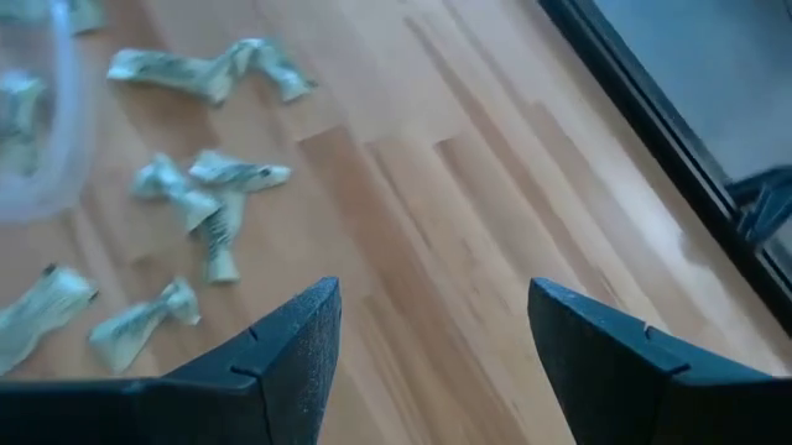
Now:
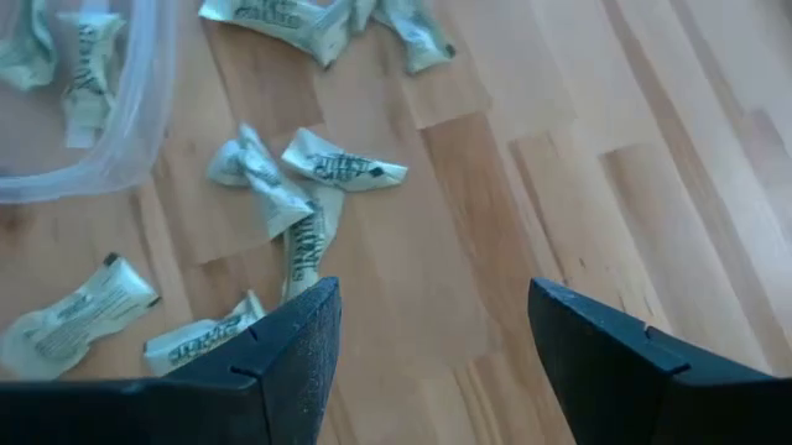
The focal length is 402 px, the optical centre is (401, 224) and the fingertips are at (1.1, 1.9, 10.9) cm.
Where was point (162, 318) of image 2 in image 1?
[102, 308]
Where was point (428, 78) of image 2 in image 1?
[298, 105]
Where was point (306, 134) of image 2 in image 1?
[208, 153]
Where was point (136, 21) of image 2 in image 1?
[61, 81]
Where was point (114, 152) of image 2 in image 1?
[47, 182]
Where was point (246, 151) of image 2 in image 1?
[160, 171]
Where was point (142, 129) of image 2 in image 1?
[72, 161]
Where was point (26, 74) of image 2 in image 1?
out of view
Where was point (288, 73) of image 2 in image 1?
[187, 112]
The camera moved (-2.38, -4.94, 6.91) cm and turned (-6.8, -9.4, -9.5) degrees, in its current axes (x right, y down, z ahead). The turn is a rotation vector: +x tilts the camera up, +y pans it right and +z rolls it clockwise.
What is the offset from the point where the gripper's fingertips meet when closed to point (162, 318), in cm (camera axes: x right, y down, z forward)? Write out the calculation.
In image 1: (102, 308)
Lens distortion: small
Corrected for the turn = (102, 308) rotated by (6.8, 9.4, 9.5) degrees = (191, 214)
Shift in y = 214 - 318 = -104 px
Pixels from centre = 214 - 224 = -10 px
Depth = (focal length × move down - pixels from centre × move ahead) / shift = (402 × (-4.94) - (-10) × 6.91) / (-104) = (-1985.88 - (-69.1)) / (-104) = -1916.78 / (-104) = 18.4 cm
Right of the camera = (x - centre x) × depth / focal length = (162 - 401) × 18.4 / 402 = -10.9 cm
Down from the camera = (y - centre y) × depth / focal length = (318 - 224) × 18.4 / 402 = 4.3 cm
From the fingertips = (right, down, depth) - fingertips = (-10.9, 4.3, 18.4) - (1.1, 1.9, 10.9) = (-12.0, 2.4, 7.5) cm
Between the fingers? no
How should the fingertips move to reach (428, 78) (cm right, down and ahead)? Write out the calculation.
In image 1: (298, 105)
Lens distortion: small
Corrected for the turn = (298, 105) rotated by (6.8, 9.4, 9.5) degrees = (388, 44)
Shift in x = 388 - 428 = -40 px
Pixels from centre = 388 - 401 = -13 px
Depth = (focal length × move right - pixels from centre × move ahead) / shift = (402 × (-2.38) - (-13) × 6.91) / (-40) = (-956.76 - (-89.83)) / (-40) = -866.93 / (-40) = 21.7 cm
Right of the camera = (x - centre x) × depth / focal length = (428 - 401) × 21.7 / 402 = 1.5 cm
Down from the camera = (y - centre y) × depth / focal length = (78 - 224) × 21.7 / 402 = -7.9 cm
From the fingertips = (right, down, depth) - fingertips = (1.5, -7.9, 21.7) - (1.1, 1.9, 10.9) = (0.4, -9.8, 10.8) cm
Between the fingers? no
